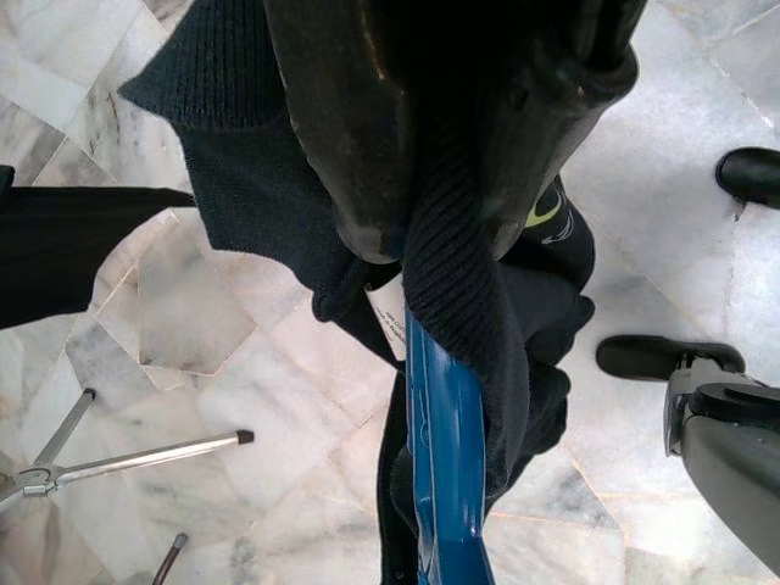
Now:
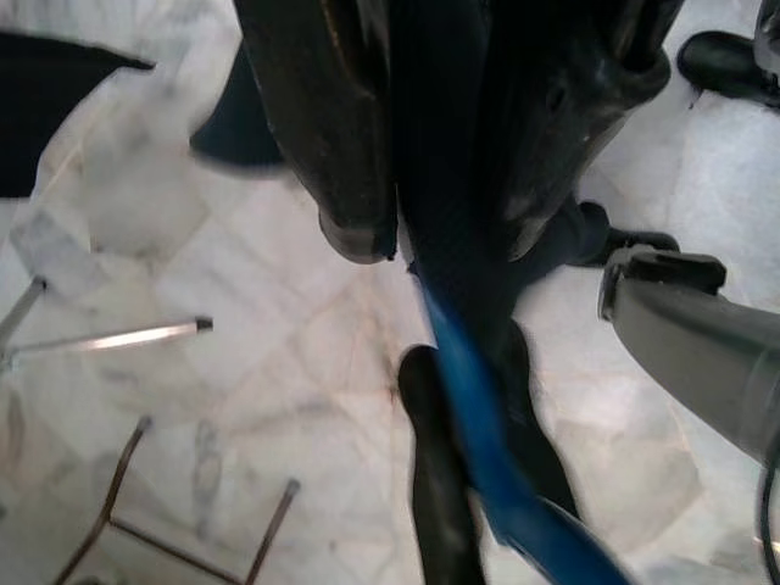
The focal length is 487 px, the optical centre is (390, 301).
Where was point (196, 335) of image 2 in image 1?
[237, 448]
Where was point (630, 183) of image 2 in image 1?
[681, 293]
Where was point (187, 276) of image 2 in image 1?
[230, 388]
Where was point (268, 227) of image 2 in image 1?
[311, 340]
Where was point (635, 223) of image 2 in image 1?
[691, 334]
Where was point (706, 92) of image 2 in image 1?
[750, 204]
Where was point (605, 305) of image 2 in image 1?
[672, 439]
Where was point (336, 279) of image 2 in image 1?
[379, 391]
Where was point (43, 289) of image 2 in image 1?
[92, 399]
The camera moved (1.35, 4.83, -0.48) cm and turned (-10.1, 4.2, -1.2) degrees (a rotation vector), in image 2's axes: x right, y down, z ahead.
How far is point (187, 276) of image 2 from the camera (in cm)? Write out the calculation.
Same point in image 1: (230, 388)
Lens distortion: small
Corrected for the turn = (230, 388) rotated by (10.1, -4.2, 1.2) degrees = (191, 299)
Parallax in y = 299 - 276 = 23 px
Pixels from centre = 299 - 301 = -2 px
Depth = (focal length * move down - pixels from centre * move ahead) / parallax = (487 * 4.83 - (-2) * (-0.48)) / 23 = (2352.21 - 0.96) / 23 = 2351.25 / 23 = 102.2 cm
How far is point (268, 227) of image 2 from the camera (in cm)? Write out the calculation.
Same point in image 1: (311, 340)
Lens distortion: small
Corrected for the turn = (311, 340) rotated by (10.1, -4.2, 1.2) degrees = (274, 252)
Parallax in y = 252 - 227 = 25 px
Pixels from centre = 252 - 301 = -49 px
Depth = (focal length * move down - pixels from centre * move ahead) / parallax = (487 * 4.83 - (-49) * (-0.48)) / 25 = (2352.21 - 23.52) / 25 = 2328.69 / 25 = 93.1 cm
